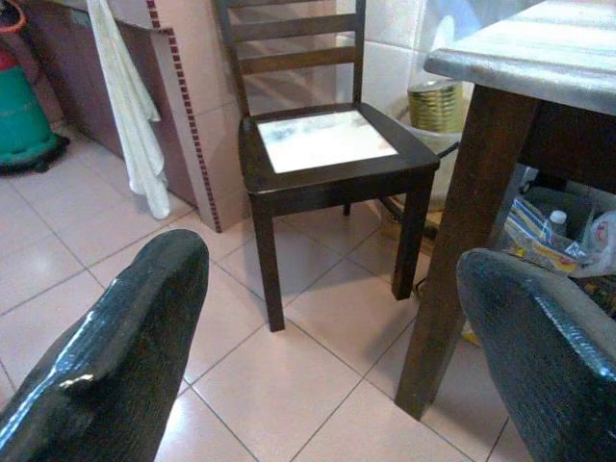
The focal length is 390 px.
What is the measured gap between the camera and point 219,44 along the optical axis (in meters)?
0.968

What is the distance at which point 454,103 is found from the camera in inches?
38.22

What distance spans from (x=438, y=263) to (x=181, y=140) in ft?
2.701

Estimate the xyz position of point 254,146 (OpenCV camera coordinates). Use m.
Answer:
(-0.126, -0.180, 0.865)

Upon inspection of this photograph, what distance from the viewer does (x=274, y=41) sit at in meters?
1.006

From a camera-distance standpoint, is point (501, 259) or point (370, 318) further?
point (370, 318)

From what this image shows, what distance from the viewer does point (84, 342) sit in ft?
0.198

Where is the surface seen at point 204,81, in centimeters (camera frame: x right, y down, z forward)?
(-26.9, -36.9, 98.0)

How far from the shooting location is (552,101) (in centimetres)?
31.9

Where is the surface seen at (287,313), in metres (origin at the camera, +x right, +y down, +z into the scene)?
(-0.063, 0.216, 0.999)

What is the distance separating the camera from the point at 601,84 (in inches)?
11.82

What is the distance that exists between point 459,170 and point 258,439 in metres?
0.657

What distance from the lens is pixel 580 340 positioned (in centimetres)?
6.1

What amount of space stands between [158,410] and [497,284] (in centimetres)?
7.4

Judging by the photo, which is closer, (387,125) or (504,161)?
(504,161)

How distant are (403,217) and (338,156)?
0.206 m

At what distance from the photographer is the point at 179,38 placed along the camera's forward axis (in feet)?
2.938

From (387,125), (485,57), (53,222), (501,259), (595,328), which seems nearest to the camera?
(595,328)

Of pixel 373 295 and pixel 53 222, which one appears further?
pixel 53 222

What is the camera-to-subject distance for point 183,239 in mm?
93

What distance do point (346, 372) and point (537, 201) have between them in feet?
1.944

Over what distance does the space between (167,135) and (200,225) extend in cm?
29.4

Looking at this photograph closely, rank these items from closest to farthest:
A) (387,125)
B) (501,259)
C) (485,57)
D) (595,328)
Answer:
(595,328) → (501,259) → (485,57) → (387,125)
